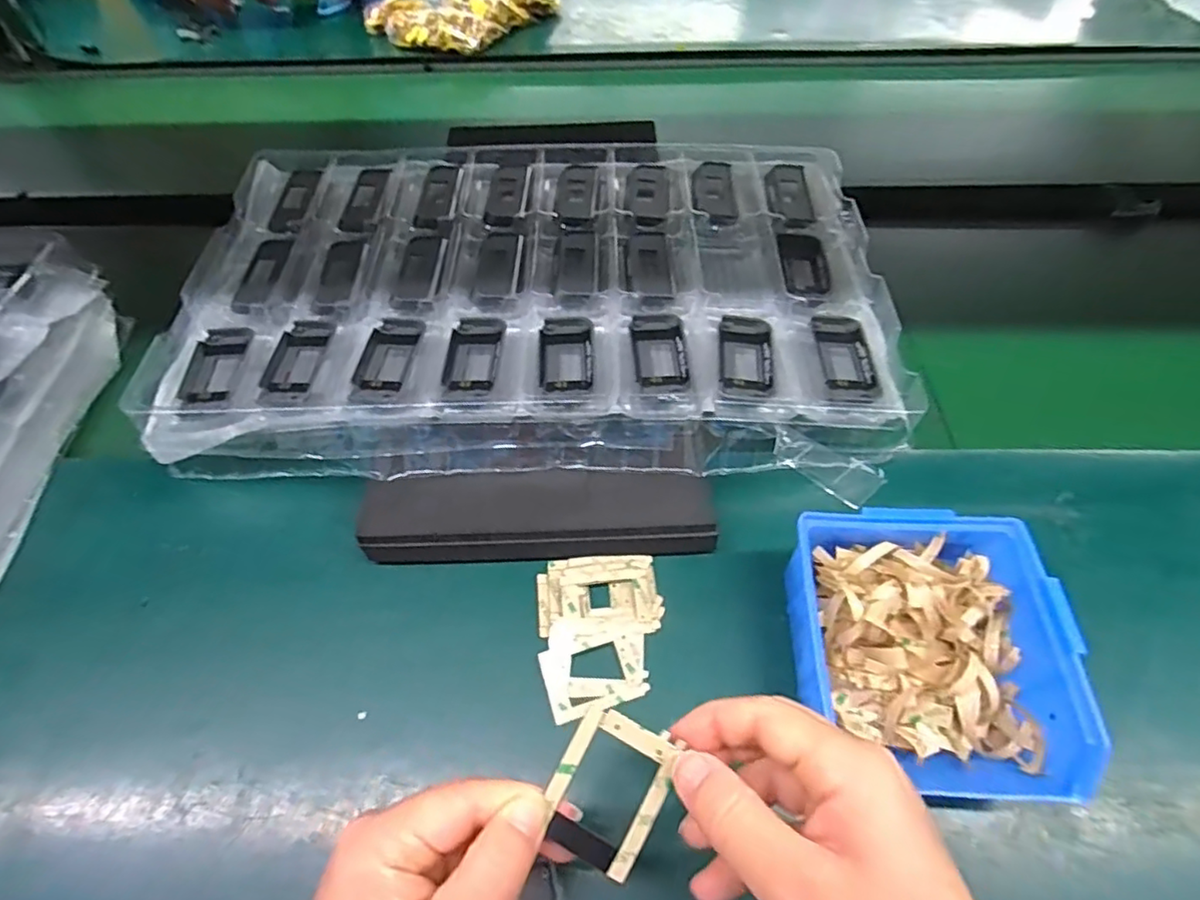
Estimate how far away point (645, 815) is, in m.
0.23
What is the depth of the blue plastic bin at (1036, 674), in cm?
31.9
